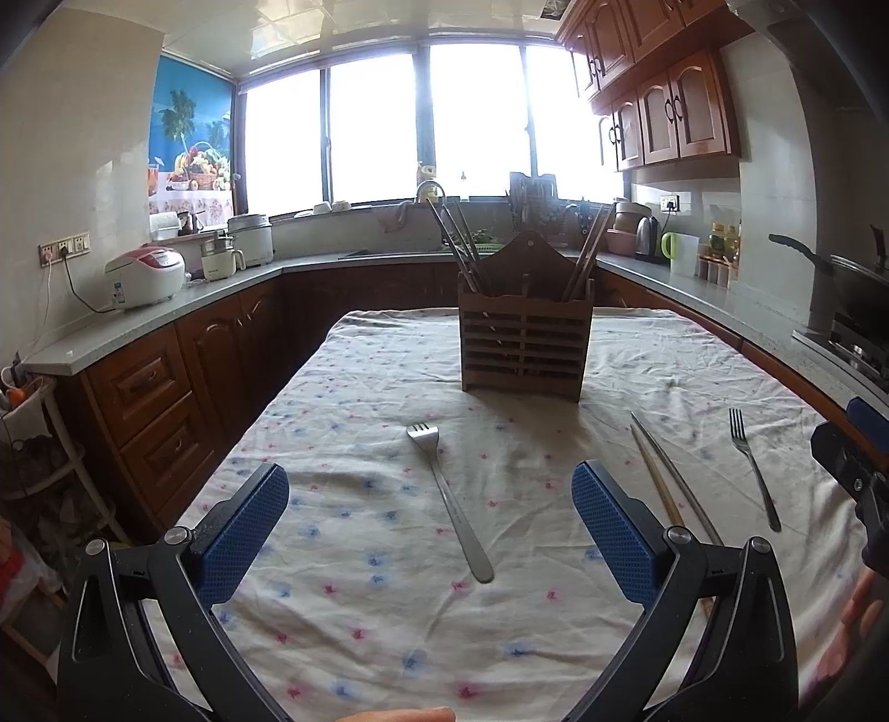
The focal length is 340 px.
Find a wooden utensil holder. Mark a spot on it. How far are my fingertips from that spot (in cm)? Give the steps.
Where the fingertips would meet: pixel (427, 454), depth ≈ 13.1 cm
Wooden utensil holder: pixel (520, 344), depth ≈ 36.4 cm
Ahead = object depth − fingertip depth = 36.4 − 13.1 = 23.3 cm
Right of the fingertips ≈ 10.1 cm
Down from the fingertips ≈ -5.7 cm
Total distance = √(ahead² + right² + down²) = √(23.3² + 10.1² + (-5.7)²) = 26.0 cm
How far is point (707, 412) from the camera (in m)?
0.309
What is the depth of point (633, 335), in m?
0.556
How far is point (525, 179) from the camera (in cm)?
157.2
